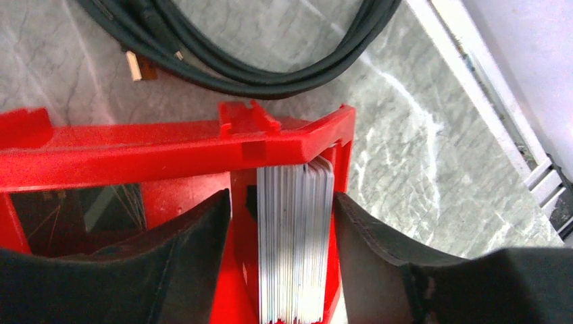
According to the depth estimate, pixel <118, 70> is fourteen centimetres from the camera.
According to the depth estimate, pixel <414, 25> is seventeen centimetres from the camera.
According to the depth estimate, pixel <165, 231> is nine centimetres from the camera.
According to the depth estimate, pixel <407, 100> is eighteen centimetres from the camera.
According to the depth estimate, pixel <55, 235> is fifteen centimetres from the camera.
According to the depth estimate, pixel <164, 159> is eight centimetres from the camera.
